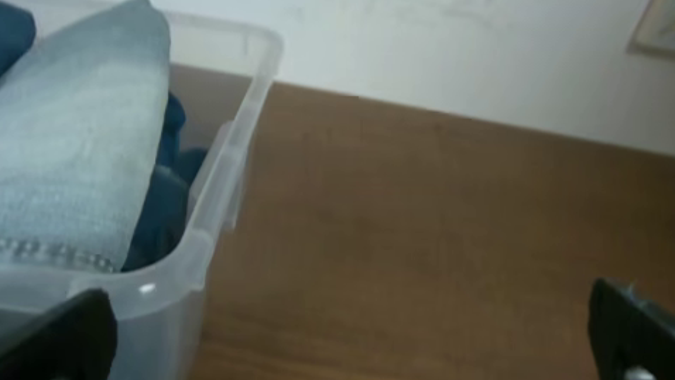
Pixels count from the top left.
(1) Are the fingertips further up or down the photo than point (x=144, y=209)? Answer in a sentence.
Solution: The fingertips are further down in the photo.
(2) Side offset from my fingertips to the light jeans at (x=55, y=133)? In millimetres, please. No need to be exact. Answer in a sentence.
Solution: I'd say 139 millimetres left.
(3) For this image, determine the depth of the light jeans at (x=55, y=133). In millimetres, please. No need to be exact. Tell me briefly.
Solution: Close to 227 millimetres.
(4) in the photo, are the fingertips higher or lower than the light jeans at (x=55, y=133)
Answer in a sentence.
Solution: The fingertips are lower in the photo.
